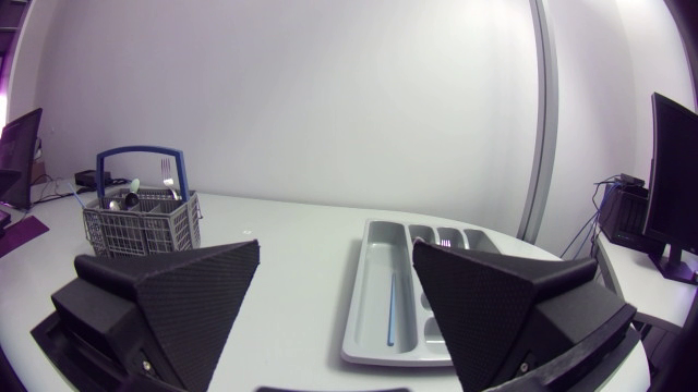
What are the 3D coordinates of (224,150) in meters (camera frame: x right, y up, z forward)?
(-0.405, 0.116, 0.804)

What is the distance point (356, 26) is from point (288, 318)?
2.663ft

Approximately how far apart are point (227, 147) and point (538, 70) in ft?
3.435

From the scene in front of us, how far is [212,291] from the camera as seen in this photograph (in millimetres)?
61

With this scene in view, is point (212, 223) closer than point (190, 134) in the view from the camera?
Yes

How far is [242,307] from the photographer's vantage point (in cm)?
30.5

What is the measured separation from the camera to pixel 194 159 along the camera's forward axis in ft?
2.677

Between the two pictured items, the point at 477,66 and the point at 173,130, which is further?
the point at 173,130

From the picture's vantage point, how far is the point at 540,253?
0.480 metres

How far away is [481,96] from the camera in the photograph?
0.721 metres

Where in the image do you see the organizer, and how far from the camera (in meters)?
(381,256), 0.493 meters

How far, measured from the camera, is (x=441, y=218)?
74.6cm

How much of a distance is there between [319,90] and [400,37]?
0.328m

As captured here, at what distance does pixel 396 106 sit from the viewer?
0.749 m

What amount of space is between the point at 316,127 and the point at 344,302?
0.565 metres

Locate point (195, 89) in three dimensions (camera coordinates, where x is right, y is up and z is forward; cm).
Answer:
(-52.7, 34.6, 75.7)

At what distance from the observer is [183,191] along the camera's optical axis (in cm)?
37.1

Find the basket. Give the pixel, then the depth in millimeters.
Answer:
(143, 222), 301 millimeters

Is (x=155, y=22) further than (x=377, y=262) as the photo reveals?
Yes
